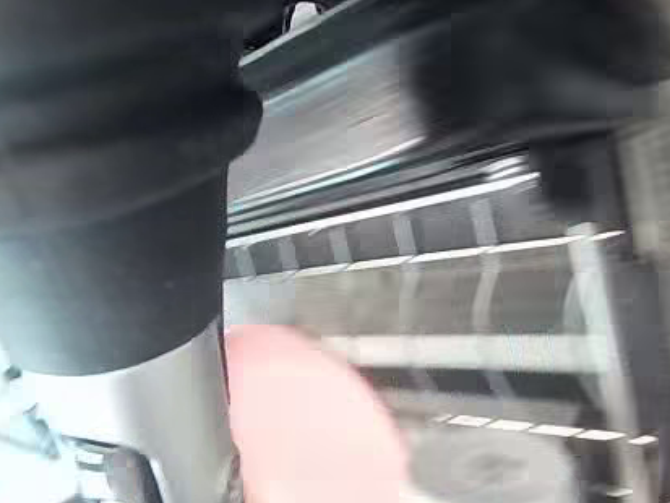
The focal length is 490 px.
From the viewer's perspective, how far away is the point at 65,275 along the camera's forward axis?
8.3 cm

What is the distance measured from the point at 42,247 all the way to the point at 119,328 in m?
0.025

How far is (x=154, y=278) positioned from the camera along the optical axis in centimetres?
9.4

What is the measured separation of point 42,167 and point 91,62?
17 millimetres

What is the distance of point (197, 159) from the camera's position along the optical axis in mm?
79

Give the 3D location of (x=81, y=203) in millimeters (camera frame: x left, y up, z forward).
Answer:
(39, 8, 74)

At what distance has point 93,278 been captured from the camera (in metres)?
0.086

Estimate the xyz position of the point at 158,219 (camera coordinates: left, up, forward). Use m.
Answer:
(0.032, 0.006, 0.088)

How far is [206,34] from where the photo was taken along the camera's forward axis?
0.239ft

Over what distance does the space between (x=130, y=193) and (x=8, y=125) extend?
0.061ft

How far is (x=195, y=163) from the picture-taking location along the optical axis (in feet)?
0.263

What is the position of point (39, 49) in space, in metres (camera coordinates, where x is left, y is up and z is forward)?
(0.046, 0.032, 0.077)

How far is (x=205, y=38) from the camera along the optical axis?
0.073 metres

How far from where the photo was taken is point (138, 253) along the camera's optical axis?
0.290 feet

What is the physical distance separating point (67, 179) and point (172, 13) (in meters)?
0.029

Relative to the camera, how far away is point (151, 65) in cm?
7.7
